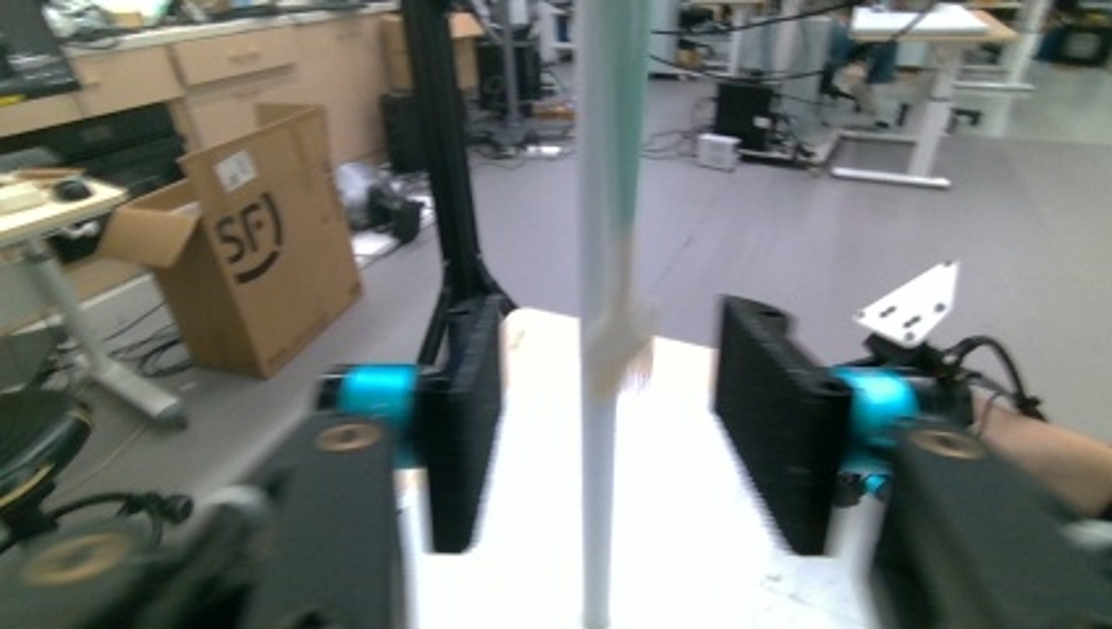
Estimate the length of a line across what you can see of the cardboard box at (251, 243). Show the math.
Real size ≈ 60.1 cm
Edges: (172, 311), (329, 177)
Size in the image = sqrt((329 - 172)^2 + (311 - 177)^2) = 206 px
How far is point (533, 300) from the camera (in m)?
1.99
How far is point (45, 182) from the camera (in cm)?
125.9
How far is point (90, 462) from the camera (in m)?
1.41
